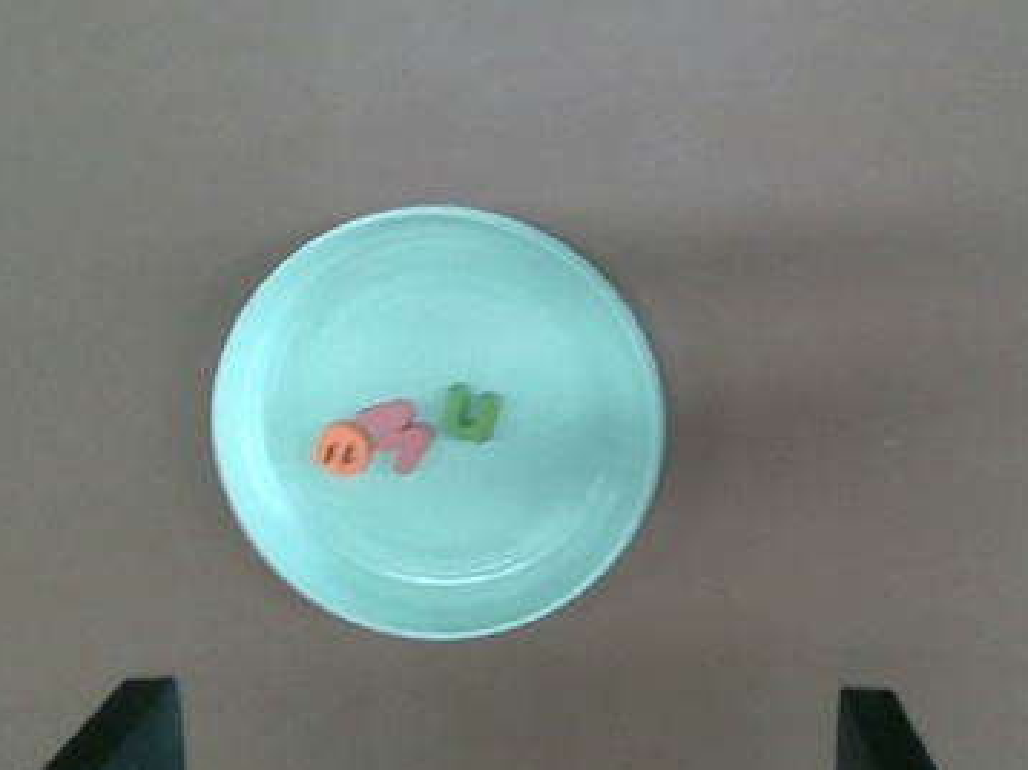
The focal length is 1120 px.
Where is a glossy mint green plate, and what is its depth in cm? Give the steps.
Location: (435, 426)
Edges: (213, 422), (664, 422)
Size in pixels = 664 − 213 = 451 px
True size ≈ 20.0 cm
Distance = focal length × true size ÷ size in pixels = 1120 × 20.0 ÷ 451 = 49.7 cm
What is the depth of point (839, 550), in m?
0.526
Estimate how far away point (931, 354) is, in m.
0.511
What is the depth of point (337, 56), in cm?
49.1
